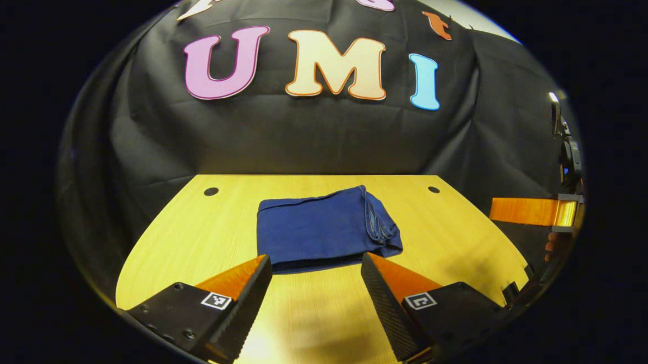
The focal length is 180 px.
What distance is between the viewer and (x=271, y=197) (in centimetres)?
50.0

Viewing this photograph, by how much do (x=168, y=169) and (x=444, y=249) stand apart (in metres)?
1.00

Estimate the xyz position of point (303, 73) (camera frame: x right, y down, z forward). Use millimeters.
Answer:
(-62, -391, 466)

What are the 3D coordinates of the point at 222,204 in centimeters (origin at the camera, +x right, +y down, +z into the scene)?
(-28.7, 7.1, 44.6)

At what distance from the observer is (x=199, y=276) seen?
0.23m

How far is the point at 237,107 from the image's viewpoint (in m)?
0.50

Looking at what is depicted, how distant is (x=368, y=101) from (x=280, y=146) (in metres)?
0.35

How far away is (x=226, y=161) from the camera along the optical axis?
60.0cm

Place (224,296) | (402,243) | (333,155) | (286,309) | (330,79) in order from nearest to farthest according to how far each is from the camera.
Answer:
(224,296) < (286,309) < (402,243) < (330,79) < (333,155)

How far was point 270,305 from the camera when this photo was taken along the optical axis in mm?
215

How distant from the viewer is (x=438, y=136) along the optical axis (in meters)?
0.65

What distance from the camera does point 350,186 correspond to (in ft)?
1.96

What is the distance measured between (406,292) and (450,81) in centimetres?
88.0

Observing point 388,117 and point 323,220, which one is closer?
point 323,220

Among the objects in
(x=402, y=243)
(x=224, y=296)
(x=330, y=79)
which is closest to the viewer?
(x=224, y=296)

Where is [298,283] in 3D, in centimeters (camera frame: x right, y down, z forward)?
(-4.3, 20.3, 26.7)

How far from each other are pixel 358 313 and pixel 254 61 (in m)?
0.77

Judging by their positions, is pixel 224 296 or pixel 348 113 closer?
pixel 224 296

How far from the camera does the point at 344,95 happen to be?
0.53m

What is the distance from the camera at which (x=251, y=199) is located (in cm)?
48.2

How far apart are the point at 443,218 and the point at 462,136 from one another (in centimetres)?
56.1

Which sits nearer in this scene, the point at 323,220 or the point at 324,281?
the point at 324,281

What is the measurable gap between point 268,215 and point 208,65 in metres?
0.60
